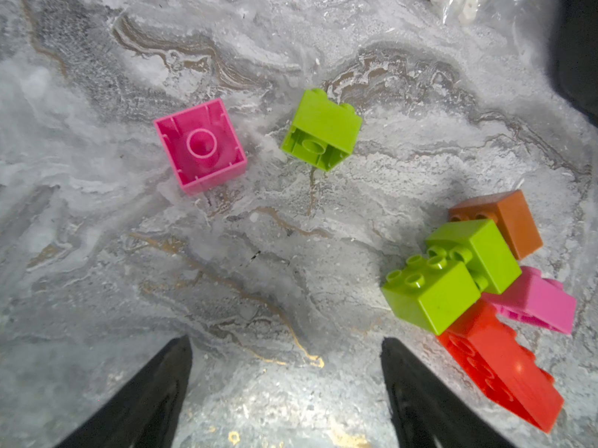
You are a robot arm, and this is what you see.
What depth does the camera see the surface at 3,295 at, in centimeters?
roughly 10.6 cm
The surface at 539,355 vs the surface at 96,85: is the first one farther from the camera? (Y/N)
Y
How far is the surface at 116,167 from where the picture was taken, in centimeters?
roughly 12.1 cm
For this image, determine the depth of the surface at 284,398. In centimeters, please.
roughly 13.4 cm
